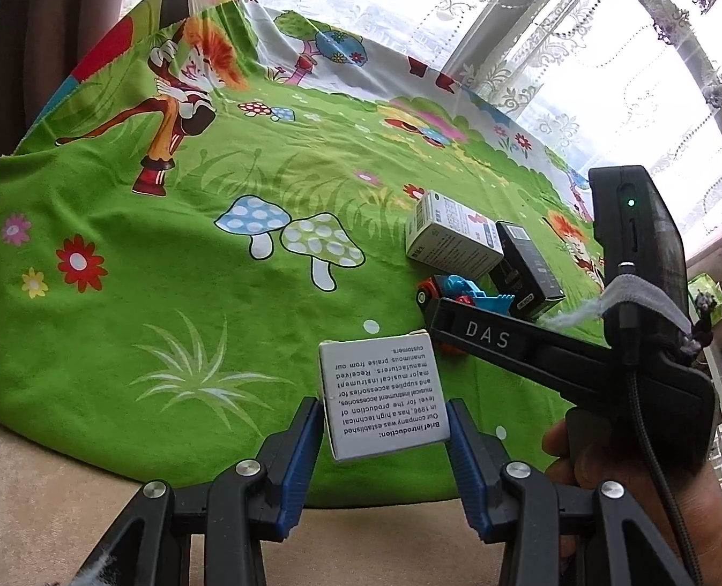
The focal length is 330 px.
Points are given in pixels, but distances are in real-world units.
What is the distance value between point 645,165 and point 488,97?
44.7 cm

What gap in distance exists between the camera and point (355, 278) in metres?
0.212

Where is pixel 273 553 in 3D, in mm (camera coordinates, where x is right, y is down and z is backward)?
(-39, 107, -103)

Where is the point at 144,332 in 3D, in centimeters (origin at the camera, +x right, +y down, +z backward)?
(-10.9, 1.7, -14.0)

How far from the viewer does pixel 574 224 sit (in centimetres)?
51.9

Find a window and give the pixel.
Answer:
[548,29]

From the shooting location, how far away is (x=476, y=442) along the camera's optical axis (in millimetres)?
86

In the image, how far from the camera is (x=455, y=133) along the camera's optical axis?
0.499 m

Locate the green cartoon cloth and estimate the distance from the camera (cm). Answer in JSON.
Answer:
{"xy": [173, 281], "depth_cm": 16.1}

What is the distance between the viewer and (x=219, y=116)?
0.886 ft

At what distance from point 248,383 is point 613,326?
156 mm

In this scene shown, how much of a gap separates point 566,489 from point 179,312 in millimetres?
179

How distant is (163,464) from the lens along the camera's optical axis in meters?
0.109

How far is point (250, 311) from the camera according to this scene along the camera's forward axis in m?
0.171

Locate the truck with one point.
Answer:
(452, 292)

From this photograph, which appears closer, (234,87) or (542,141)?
(234,87)

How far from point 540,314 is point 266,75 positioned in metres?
0.432

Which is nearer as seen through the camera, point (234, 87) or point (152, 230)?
point (152, 230)

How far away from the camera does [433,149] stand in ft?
1.345

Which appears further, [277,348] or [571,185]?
[571,185]
